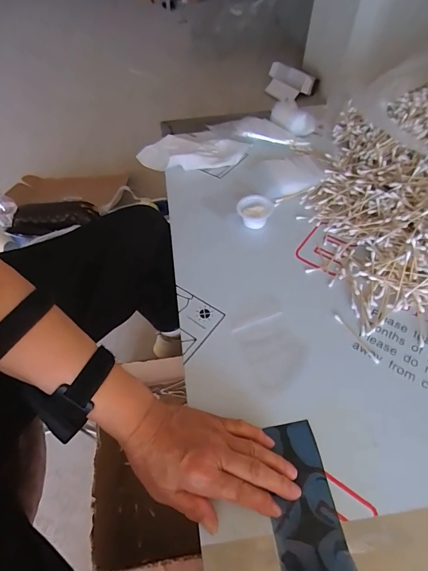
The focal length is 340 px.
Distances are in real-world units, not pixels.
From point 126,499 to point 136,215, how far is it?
0.557m

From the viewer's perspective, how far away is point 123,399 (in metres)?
0.318

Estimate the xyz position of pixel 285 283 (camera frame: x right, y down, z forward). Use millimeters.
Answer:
(96, -2, 458)

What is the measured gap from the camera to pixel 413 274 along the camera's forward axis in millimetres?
433

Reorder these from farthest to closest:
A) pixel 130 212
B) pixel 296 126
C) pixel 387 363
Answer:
pixel 296 126
pixel 130 212
pixel 387 363

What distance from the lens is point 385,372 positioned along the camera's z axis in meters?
0.386

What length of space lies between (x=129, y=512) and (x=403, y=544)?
54.8cm

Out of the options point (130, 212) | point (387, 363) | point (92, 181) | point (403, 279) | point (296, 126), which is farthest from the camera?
point (92, 181)

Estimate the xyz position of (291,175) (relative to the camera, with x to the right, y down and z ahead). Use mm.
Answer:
(126, -179, 556)

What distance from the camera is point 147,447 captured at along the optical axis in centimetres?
30.5

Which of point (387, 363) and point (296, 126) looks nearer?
point (387, 363)

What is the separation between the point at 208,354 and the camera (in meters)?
0.405

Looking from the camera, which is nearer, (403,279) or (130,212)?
(403,279)

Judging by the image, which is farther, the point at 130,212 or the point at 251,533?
the point at 130,212

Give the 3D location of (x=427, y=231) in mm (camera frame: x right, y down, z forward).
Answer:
(266, -67, 426)

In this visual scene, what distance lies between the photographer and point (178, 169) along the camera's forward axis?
0.608 metres

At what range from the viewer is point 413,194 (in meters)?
0.457

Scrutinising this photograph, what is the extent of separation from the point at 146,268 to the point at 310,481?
38.8cm

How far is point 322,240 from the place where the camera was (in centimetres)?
50.4

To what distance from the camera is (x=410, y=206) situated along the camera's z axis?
44.9cm

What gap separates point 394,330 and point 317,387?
123 millimetres

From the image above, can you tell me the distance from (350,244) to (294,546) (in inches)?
14.47

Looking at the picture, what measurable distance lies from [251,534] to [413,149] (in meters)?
0.550
